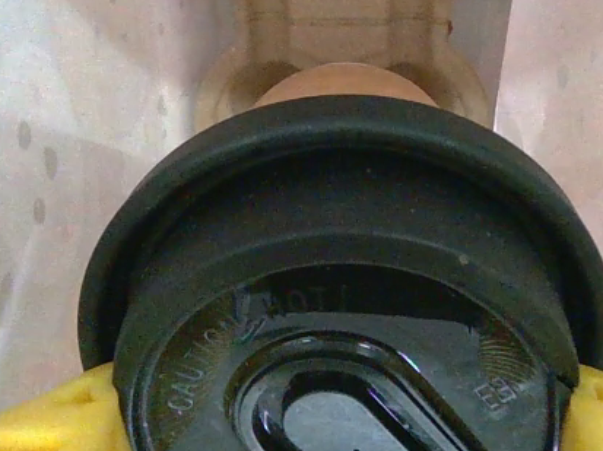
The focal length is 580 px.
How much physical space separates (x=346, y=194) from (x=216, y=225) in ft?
0.056

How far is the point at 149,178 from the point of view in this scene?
3.18 inches

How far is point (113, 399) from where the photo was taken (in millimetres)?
84

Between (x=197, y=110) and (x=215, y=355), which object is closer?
(x=215, y=355)

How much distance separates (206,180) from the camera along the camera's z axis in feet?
0.258

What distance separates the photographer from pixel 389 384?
0.078m

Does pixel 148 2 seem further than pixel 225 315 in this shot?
Yes

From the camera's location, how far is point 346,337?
76mm

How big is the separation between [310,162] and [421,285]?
21mm

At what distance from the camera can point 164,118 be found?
20.2 cm

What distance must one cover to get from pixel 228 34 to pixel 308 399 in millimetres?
183

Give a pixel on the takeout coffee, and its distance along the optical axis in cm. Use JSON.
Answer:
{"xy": [345, 321], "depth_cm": 7.4}

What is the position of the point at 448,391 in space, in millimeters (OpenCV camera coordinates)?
(20, 23, 79)

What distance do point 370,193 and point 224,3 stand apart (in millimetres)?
164

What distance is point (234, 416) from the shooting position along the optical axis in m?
0.083

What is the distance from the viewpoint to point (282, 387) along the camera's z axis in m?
0.080

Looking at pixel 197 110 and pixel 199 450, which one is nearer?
pixel 199 450

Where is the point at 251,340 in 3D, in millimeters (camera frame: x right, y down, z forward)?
(-6, 15, 77)
